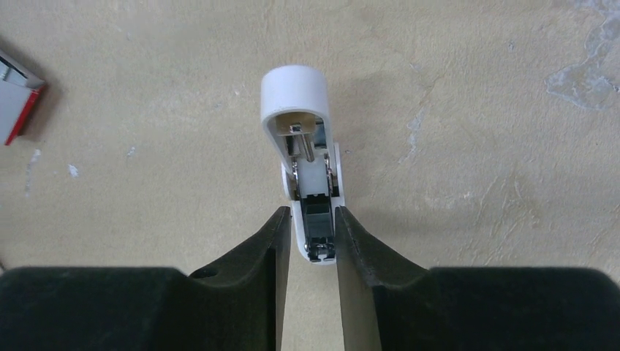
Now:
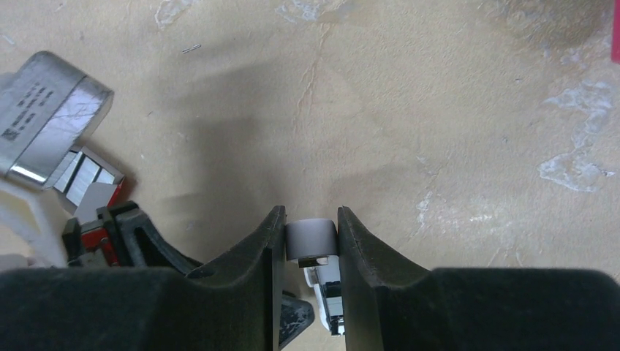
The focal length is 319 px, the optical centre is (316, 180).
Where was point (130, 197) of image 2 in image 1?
[54, 112]
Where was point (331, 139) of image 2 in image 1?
[310, 39]
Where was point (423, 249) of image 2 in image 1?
[413, 178]
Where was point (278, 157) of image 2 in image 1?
[245, 61]
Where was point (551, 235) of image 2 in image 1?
[554, 161]
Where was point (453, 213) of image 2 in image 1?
[449, 134]
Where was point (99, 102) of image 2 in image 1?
moved
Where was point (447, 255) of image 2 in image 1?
[439, 185]
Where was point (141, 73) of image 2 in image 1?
out of view
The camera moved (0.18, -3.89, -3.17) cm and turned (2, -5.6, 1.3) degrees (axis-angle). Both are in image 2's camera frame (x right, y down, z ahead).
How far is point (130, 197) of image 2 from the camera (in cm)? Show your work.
Match in image 1: (54, 112)
Lens distortion: small
With the camera's turn undone = (54, 112) rotated by (-2, 5.6, -1.3) degrees = (103, 133)
Shift in y = 133 − 197 = -64 px
Pixels from centre = 133 − 180 = -47 px
Depth = (focal length × move down − pixels from centre × move ahead) ÷ shift = (319 × (-3.89) − (-47) × (-3.17)) ÷ (-64) = (-1240.91 − 148.99) ÷ (-64) = -1389.9 ÷ (-64) = 21.7 cm
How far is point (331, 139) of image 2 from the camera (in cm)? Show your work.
Match in image 1: (310, 39)
Lens distortion: small
With the camera's turn undone = (310, 39) rotated by (-2, 5.6, -1.3) degrees = (338, 52)
Shift in y = 52 − 139 = -87 px
Pixels from centre = 52 − 180 = -128 px
Depth = (focal length × move down − pixels from centre × move ahead) ÷ shift = (319 × (-3.89) − (-128) × (-3.17)) ÷ (-87) = (-1240.91 − 405.76) ÷ (-87) = -1646.67 ÷ (-87) = 18.9 cm
